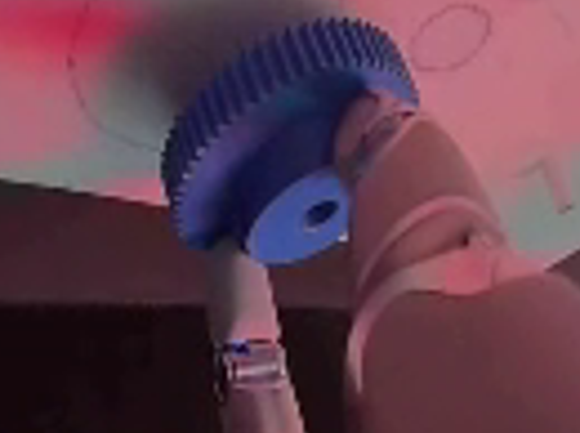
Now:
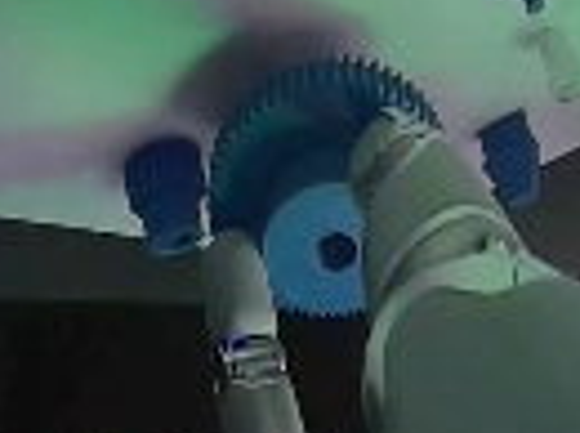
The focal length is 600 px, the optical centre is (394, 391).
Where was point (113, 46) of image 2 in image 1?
[477, 131]
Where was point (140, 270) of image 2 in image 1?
hidden
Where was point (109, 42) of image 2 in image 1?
[477, 129]
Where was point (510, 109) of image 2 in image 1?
out of view
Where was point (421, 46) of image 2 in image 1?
out of view
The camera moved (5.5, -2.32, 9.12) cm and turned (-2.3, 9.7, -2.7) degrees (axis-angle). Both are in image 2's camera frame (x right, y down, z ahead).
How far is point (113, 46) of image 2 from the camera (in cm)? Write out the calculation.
Match in image 1: (477, 131)
Lens distortion: too large to triangulate
Depth by eye ≈ 10.5 cm
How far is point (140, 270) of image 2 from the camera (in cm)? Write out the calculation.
Match in image 1: hidden, so can't triangulate
Depth by eye ≈ 22.0 cm
